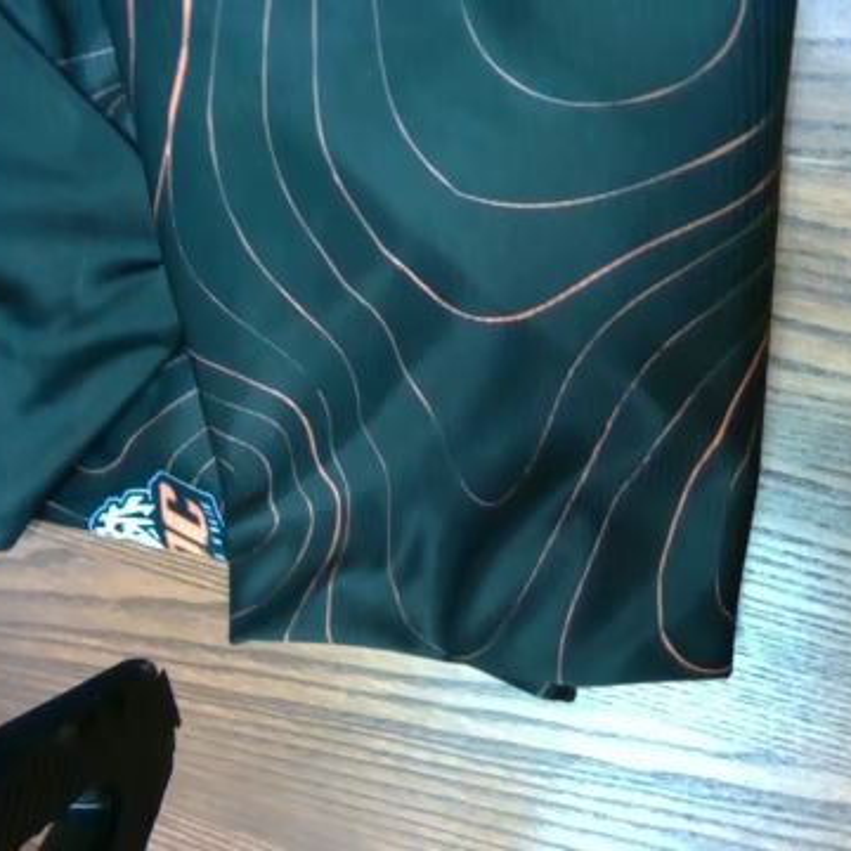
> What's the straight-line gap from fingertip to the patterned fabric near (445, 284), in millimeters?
My estimate: 121 mm.
